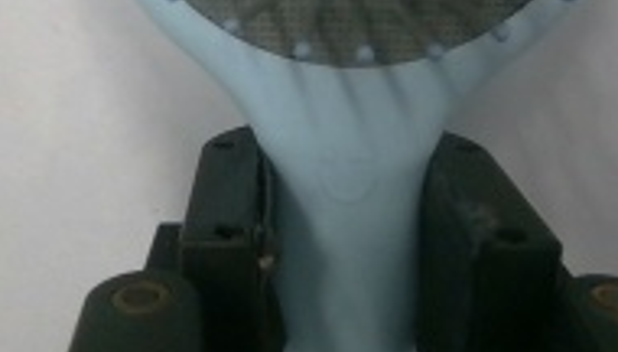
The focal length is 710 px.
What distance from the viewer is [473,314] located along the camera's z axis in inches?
2.83

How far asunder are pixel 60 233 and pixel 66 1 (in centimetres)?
3.7

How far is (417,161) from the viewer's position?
82 millimetres

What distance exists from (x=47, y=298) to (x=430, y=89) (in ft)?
0.23

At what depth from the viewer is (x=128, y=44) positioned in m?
0.11

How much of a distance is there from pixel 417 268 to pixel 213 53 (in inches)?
1.37

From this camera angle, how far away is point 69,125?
11.0cm

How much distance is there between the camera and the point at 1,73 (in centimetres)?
10.8

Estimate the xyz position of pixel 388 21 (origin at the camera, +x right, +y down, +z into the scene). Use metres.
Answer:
(0.009, -0.017, 0.078)

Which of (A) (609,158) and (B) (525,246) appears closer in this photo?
(B) (525,246)

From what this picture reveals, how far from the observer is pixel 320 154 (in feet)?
0.27

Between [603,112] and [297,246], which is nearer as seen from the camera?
[297,246]

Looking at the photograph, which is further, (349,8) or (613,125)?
(613,125)

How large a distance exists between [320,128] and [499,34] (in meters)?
0.02

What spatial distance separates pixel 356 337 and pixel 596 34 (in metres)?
0.07

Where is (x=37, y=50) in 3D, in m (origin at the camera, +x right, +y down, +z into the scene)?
(-0.043, -0.020, 0.109)

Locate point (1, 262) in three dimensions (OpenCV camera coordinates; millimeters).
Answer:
(-49, 14, 110)

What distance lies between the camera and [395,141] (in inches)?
3.19

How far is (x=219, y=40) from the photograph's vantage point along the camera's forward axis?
7.8 centimetres

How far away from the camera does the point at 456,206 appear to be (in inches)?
2.99

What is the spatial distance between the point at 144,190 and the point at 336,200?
4.3 centimetres
